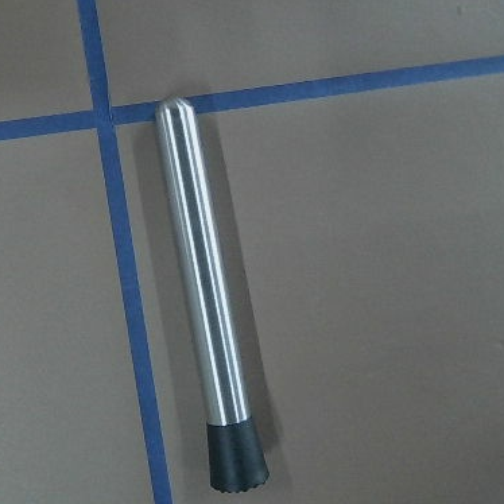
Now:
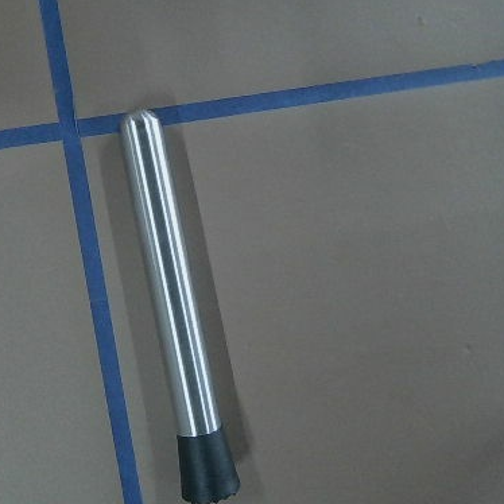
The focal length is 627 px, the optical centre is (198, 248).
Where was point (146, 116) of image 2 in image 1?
[181, 105]
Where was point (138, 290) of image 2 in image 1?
[169, 278]
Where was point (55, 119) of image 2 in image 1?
[90, 106]
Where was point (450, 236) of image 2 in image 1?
[486, 229]
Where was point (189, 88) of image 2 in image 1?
[223, 76]
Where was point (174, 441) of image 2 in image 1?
[203, 429]
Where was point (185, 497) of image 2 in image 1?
[214, 486]
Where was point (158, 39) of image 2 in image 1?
[193, 27]
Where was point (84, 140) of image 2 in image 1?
[118, 128]
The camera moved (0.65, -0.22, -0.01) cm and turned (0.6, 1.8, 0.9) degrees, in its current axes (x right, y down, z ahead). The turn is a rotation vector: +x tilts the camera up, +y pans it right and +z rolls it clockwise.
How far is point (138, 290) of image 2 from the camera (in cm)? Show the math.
Match in image 1: (169, 278)
Lens distortion: small
With the camera's turn undone = (169, 278) rotated by (-0.6, -1.8, -0.9) degrees = (150, 285)
Disparity in x = 150 - 138 = 12 px
Pixels from centre = 150 - 198 = -48 px
Depth = (focal length × move right - pixels from centre × move ahead) / disparity = (627 × 0.65 - (-48) × (-0.01)) / 12 = (407.55 - 0.48) / 12 = 407.07 / 12 = 33.9 cm
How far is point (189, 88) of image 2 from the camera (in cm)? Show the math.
Match in image 1: (223, 76)
Lens distortion: small
With the camera's turn undone = (223, 76) rotated by (-0.6, -1.8, -0.9) degrees = (201, 83)
Disparity in x = 201 - 189 = 12 px
Pixels from centre = 201 - 198 = 3 px
Depth = (focal length × move right - pixels from centre × move ahead) / disparity = (627 × 0.65 - 3 × (-0.01)) / 12 = (407.55 - (-0.03)) / 12 = 407.58 / 12 = 34.0 cm
